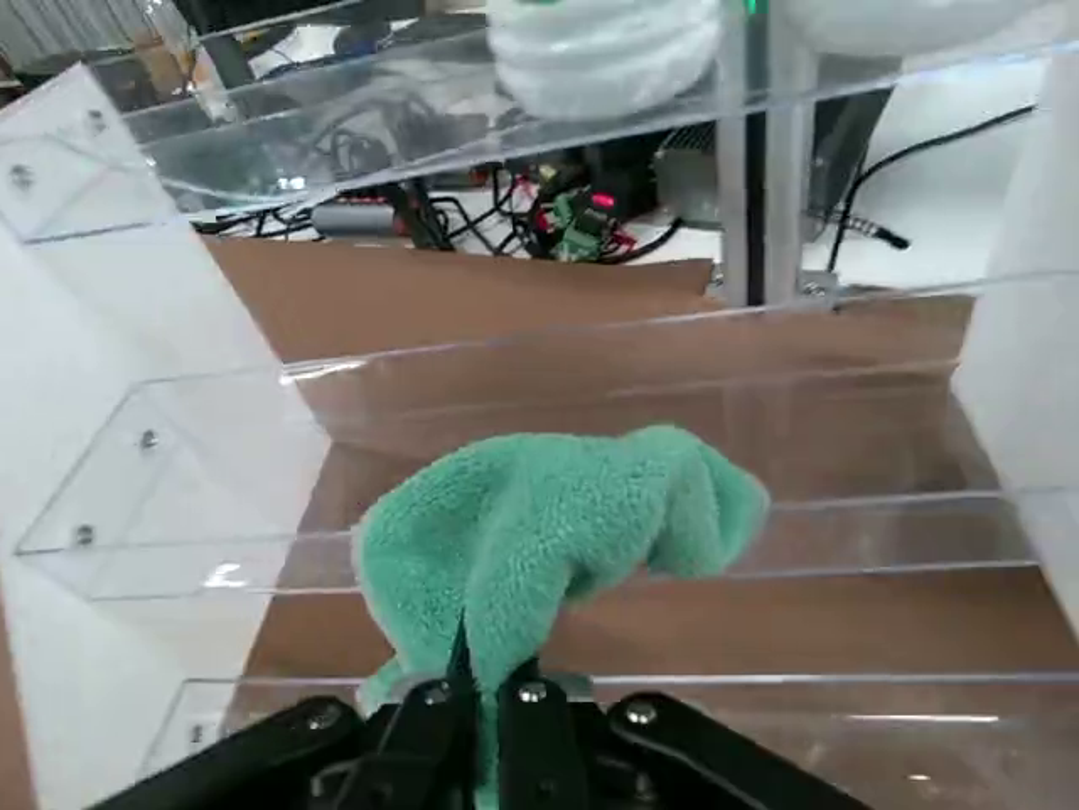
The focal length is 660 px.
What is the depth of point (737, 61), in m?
0.17
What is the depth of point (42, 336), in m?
0.22
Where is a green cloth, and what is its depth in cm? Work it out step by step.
Pixel: (523, 523)
Edge pixels: (380, 623), (708, 445)
Size in pixels = √((708 - 380)² + (623 - 445)²) = 373 px
Real size ≈ 8.2 cm
Distance = focal length · real size / size in pixels = 660 · 8.2 / 373 = 14.5 cm
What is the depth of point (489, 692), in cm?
11.7
